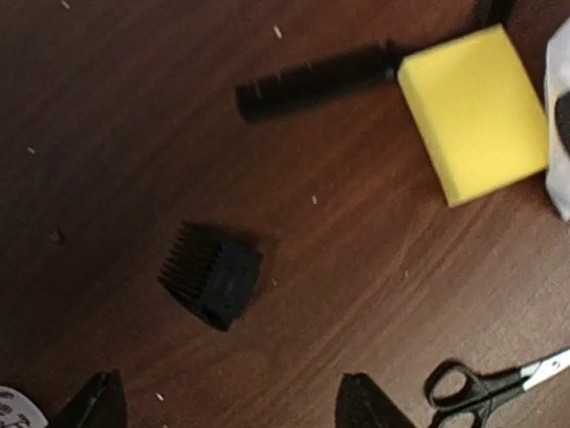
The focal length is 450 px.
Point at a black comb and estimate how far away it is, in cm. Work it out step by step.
Position in the image: (209, 271)
Opposite edges: (188, 310), (230, 238)
Size in the image = sqrt((230 - 188)^2 + (310 - 238)^2) = 83 px
Physical size: about 5.1 cm
Distance from the camera = focal length * physical size / size in the image = 450 * 5.1 / 83 = 27.7 cm
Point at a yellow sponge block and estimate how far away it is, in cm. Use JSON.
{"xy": [472, 99], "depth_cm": 22.2}
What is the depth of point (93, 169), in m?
0.306
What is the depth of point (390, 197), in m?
0.254
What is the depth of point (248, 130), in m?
0.283
